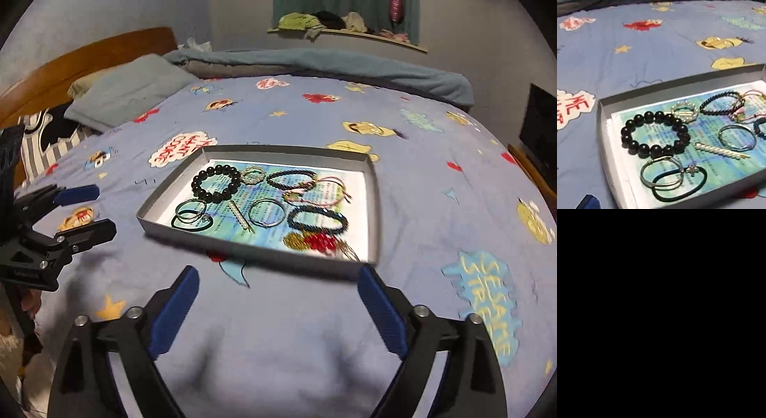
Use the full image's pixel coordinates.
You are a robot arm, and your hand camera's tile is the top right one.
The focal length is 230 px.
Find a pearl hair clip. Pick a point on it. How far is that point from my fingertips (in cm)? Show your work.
Where the fingertips would meet: pixel (688, 192), depth ≈ 13.1 cm
Pearl hair clip: pixel (721, 150), depth ≈ 27.1 cm
Ahead = object depth − fingertip depth = 27.1 − 13.1 = 14.0 cm
Right of the fingertips ≈ 3.9 cm
Down from the fingertips ≈ -1.4 cm
Total distance = √(ahead² + right² + down²) = √(14.0² + 3.9² + (-1.4)²) = 14.6 cm
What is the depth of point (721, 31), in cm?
62.6
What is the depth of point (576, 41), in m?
0.564
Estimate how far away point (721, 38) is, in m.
0.583
